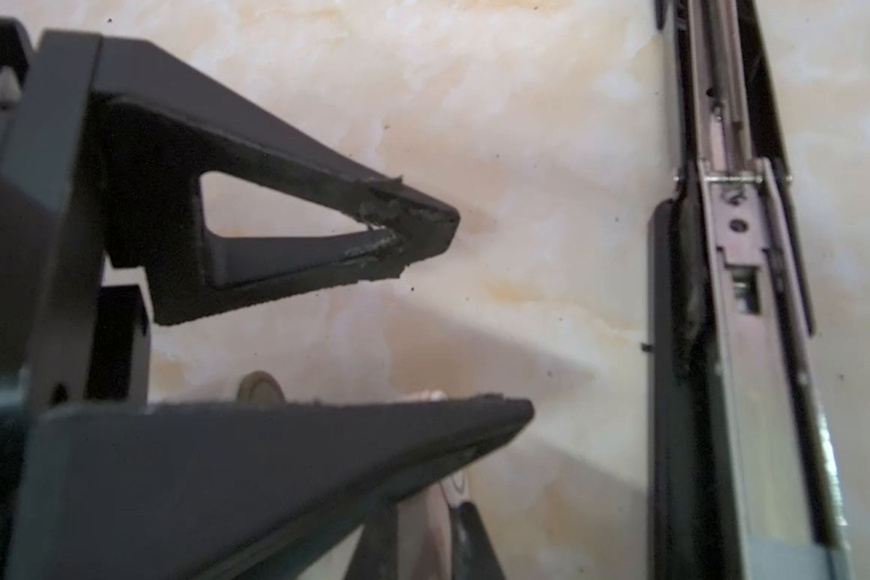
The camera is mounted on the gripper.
(1) Of the gripper's left or right sides in the wrist camera view, which one lacks the stapler at (742, 260)?
Solution: left
(2) Would pushing the strip at (798, 579) toward the gripper mean moving it leftward in the camera's view?
Solution: yes
